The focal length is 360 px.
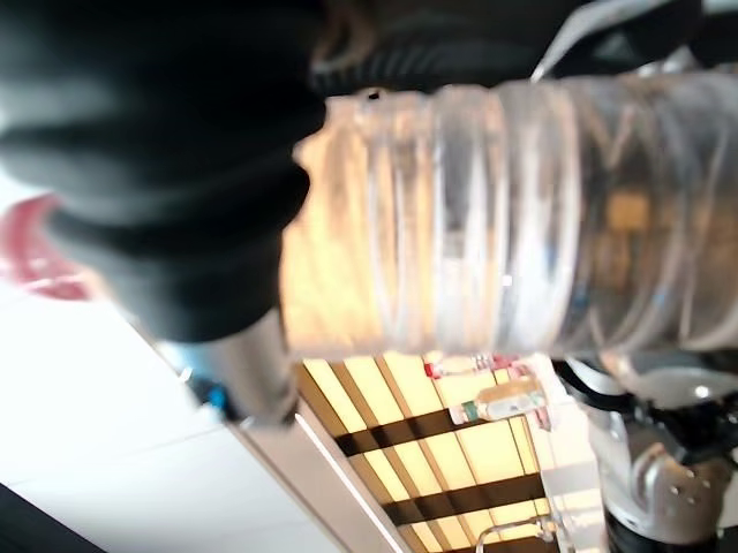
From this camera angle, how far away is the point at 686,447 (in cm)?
15.9

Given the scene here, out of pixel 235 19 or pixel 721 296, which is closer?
pixel 235 19

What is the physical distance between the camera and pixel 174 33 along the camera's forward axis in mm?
62

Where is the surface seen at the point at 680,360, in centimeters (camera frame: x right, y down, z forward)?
(11.7, 2.3, 12.9)

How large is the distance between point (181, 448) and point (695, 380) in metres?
1.061

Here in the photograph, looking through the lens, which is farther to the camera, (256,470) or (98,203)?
(256,470)

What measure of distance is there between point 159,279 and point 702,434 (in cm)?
22.3

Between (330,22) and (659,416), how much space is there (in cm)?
21.1

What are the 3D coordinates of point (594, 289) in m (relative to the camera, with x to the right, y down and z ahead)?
(0.074, -0.001, 0.111)

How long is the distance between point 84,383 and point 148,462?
1.015 ft

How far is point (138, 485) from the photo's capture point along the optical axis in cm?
105.6

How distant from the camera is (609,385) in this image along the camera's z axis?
0.593ft

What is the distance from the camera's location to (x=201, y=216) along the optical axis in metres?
0.086

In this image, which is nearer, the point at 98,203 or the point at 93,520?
the point at 98,203

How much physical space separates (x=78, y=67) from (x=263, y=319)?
7.3 cm

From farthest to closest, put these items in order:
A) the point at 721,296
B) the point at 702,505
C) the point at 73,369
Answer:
the point at 73,369, the point at 702,505, the point at 721,296

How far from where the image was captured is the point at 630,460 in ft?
0.623

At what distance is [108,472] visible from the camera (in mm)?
1026

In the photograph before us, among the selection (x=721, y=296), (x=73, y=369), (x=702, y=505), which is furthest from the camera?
(x=73, y=369)

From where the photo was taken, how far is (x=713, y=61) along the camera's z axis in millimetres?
149

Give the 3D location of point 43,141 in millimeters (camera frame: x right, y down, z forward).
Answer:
(-60, -30, 71)

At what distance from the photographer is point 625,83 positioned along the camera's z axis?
11.0 centimetres

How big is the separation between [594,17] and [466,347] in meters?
0.148
